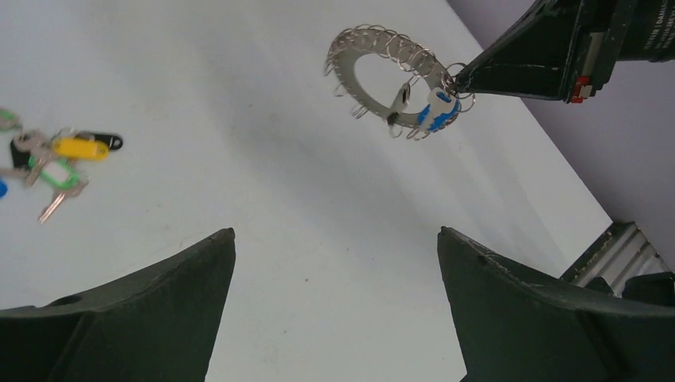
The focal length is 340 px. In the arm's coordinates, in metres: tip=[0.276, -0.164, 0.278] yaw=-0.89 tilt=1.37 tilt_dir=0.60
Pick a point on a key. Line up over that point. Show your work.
Key: at (64, 194)
Where the gripper would land: (254, 316)
Offset right in the image ≈ -0.208 m
Offset up in the image ≈ 0.110 m
Image right, in the arm's axes = (cos(yaw), sin(yaw)) = (cos(-0.89), sin(-0.89)) = (0.629, -0.777)
Image up, in the arm's axes = (-sin(yaw), cos(yaw)) = (0.777, 0.629)
Move = offset right × image right + offset up × image up = -0.208 × (0.629, -0.777) + 0.110 × (0.777, 0.629) = (-0.045, 0.231) m
New position = tip + move = (0.276, -0.164) + (-0.045, 0.231) = (0.231, 0.067) m
Length of the move = √((-0.045)² + 0.231²) = 0.235 m
Lined up already (within 0.02 m)? 0.235 ≥ 0.02, so no
